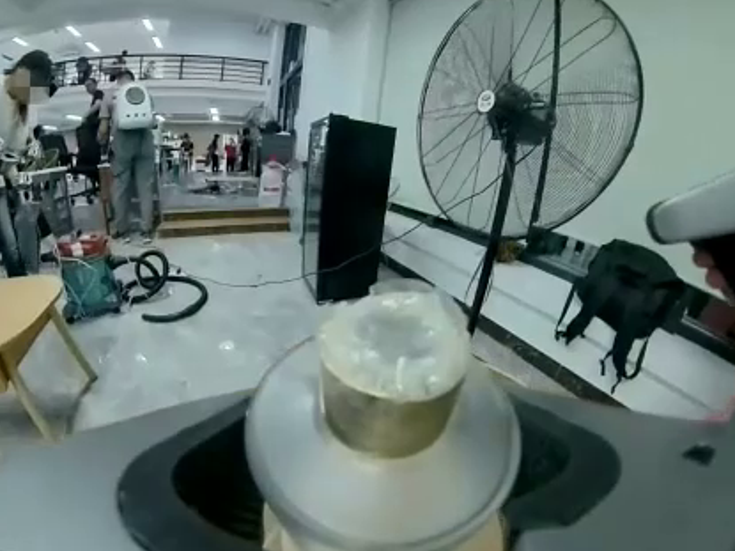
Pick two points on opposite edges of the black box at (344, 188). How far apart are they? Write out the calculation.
Real size ≈ 110.4 cm
Edges: (331, 301), (353, 118)
Apparent size = sqrt((353 - 331)^2 + (301 - 118)^2) = 184 px
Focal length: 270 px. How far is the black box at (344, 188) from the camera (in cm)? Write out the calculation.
Distance from the camera = focal length * real size / apparent size = 270 * 110.4 / 184 = 162.0 cm
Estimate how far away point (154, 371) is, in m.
0.910
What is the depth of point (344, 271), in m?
1.662
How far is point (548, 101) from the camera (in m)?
0.681
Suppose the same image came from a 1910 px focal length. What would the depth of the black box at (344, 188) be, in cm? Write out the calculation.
Distance from the camera = focal length * real size / apparent size = 1910 * 110.4 / 184 = 1146.0 cm
